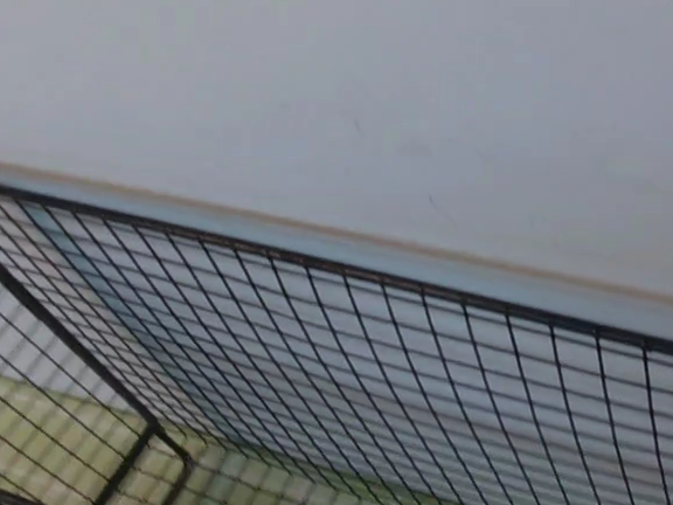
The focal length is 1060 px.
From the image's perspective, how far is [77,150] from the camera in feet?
1.184

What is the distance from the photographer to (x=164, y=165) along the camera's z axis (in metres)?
0.342

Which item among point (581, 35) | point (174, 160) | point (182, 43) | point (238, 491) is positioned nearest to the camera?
point (581, 35)

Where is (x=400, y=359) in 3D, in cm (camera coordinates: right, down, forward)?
(2.3, 4.0, 39.2)

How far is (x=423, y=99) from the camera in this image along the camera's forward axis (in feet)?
0.817

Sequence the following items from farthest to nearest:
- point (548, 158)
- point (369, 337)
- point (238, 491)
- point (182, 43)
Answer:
point (238, 491) → point (369, 337) → point (182, 43) → point (548, 158)

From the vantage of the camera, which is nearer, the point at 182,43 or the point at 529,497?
the point at 182,43

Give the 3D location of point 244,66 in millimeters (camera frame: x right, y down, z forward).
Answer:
(-22, -46, 271)

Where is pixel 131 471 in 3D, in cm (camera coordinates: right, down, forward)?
(-11.0, 11.9, 59.4)

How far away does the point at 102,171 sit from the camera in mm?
367

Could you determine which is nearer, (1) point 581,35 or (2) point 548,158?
(1) point 581,35

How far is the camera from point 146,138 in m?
0.331

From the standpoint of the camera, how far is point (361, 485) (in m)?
0.540

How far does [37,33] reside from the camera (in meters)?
0.306

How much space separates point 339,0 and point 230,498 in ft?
1.241

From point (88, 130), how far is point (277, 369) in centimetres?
14.9

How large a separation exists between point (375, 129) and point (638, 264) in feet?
0.248

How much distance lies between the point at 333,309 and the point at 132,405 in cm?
23.4

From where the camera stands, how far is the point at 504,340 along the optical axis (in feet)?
1.112

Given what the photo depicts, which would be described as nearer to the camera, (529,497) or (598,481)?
(598,481)

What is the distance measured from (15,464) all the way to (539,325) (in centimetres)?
40.3

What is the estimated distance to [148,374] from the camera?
1.755 feet
